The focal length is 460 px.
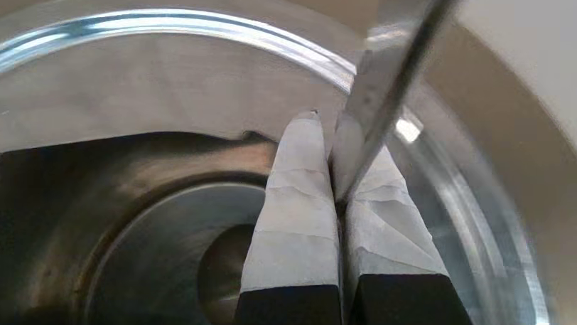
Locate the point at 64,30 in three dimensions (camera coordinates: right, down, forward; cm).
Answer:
(-7.5, -4.4, 15.4)

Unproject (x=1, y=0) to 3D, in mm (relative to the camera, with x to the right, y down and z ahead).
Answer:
(-99, -56, 157)

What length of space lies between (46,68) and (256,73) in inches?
2.79

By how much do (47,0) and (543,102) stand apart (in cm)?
17.1

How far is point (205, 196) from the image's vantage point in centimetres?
15.7

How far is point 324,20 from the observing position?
15.5cm

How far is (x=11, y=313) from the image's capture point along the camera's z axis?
0.470ft

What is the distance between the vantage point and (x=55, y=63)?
0.508ft

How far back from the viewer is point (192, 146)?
157 millimetres

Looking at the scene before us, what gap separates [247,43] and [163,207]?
63mm

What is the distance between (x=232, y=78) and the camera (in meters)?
0.156

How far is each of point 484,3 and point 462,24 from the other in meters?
0.012

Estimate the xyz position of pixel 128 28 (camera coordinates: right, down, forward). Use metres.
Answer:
(-0.054, -0.046, 0.156)

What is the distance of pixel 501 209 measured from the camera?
143 millimetres

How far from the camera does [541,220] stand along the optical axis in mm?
144

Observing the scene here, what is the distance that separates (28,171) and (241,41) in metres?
0.082

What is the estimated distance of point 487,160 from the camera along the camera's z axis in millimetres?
147

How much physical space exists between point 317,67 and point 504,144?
65mm
